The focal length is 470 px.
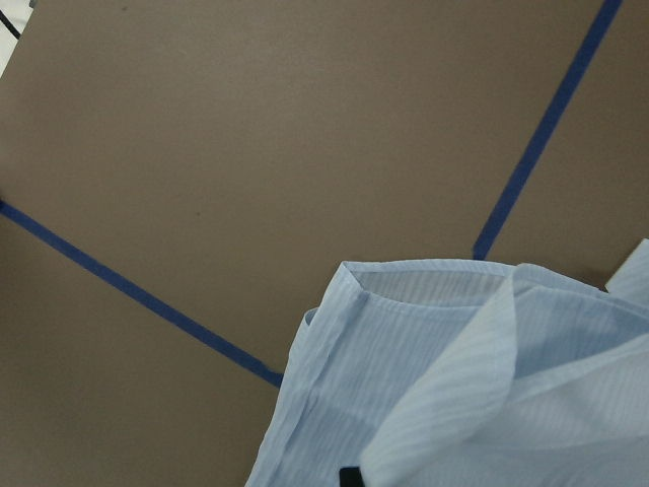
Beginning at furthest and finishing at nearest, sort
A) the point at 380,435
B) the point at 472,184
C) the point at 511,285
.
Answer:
the point at 472,184
the point at 511,285
the point at 380,435

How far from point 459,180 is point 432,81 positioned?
0.068m

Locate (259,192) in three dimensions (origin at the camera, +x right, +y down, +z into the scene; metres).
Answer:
(-0.047, -0.035, 0.333)

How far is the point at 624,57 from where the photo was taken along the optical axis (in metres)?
0.285

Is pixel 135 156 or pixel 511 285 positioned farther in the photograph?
pixel 135 156

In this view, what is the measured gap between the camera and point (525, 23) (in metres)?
0.295

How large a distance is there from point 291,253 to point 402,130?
0.366ft

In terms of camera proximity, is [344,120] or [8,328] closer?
[344,120]

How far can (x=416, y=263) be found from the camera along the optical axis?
30.3cm

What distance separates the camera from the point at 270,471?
0.314 metres

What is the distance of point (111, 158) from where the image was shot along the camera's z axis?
1.177 feet

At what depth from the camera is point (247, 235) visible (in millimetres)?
332

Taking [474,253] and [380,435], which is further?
[474,253]

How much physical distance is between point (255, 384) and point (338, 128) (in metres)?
0.185

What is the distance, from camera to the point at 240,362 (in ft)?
1.072

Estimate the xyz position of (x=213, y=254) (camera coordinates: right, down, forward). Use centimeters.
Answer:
(-8.1, 0.9, 33.7)

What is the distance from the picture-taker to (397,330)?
0.302 meters

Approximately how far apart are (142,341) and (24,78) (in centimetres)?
23.7

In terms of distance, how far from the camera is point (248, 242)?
332mm

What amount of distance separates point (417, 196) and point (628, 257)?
130mm

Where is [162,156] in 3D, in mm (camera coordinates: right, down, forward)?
(-122, -64, 350)

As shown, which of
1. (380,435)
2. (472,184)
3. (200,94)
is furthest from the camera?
(200,94)

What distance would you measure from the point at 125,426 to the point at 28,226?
0.569ft
